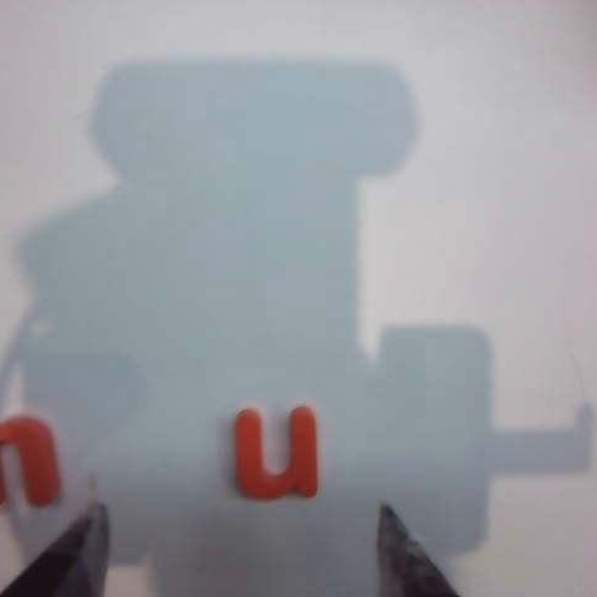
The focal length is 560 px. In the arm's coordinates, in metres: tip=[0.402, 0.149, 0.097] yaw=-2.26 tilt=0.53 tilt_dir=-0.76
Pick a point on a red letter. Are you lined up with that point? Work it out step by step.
Red letter: pixel (301, 478)
Where the gripper would land: (253, 428)
Gap right in the picture ≈ 0.013 m
Gap up in the picture ≈ -0.014 m
Picture right, in the arm's axes = (cos(yaw), sin(yaw)) = (cos(-2.26), sin(-2.26)) = (-0.636, -0.772)
Picture up, in the arm's axes = (-sin(yaw), cos(yaw)) = (0.772, -0.636)
Move = gap right × picture right + gap up × picture up = 0.013 × (-0.636, -0.772) + (-0.014) × (0.772, -0.636) = (-0.019, -0.001) m
New position = tip + move = (0.402, 0.149) + (-0.019, -0.001) = (0.383, 0.148) m
Length of the move = √((-0.019)² + (-0.001)²) = 0.019 m
Lined up (within 0.02 m)? 0.019 < 0.02, so yes
